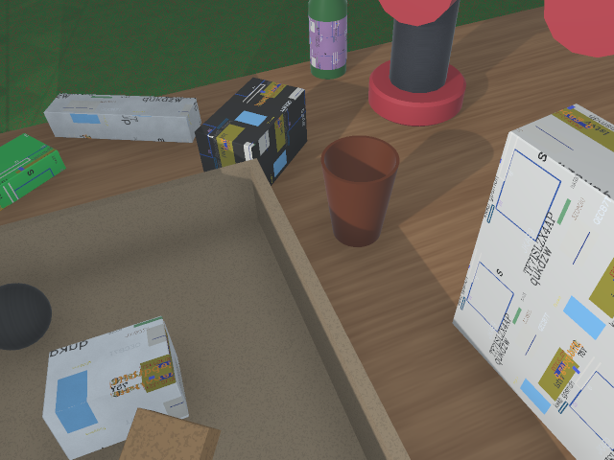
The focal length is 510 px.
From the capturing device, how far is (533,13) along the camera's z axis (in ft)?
2.855

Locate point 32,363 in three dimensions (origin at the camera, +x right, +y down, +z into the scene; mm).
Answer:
(-234, 114, 437)

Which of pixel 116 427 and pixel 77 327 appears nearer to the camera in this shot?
pixel 116 427

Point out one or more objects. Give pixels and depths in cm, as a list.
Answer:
- box [255, 128]: 53.9 cm
- cup [359, 199]: 46.0 cm

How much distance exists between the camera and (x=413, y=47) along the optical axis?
23.99 inches

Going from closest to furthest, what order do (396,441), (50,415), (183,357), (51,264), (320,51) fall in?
(396,441) < (50,415) < (183,357) < (51,264) < (320,51)

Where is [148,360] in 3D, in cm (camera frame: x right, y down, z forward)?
(-11.4, 9.4, 36.9)

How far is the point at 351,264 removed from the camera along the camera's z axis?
1.650 feet

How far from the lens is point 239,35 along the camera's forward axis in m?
2.575

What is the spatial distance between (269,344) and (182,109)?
1.110ft

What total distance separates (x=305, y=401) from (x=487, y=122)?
1.447ft

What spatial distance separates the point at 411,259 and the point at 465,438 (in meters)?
0.177

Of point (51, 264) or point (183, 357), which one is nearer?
point (183, 357)

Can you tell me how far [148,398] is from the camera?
1.184 feet

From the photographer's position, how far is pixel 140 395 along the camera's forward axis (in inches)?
14.06

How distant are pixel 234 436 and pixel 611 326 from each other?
0.877 feet

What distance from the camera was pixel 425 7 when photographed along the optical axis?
1.816 feet

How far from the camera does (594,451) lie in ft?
1.141
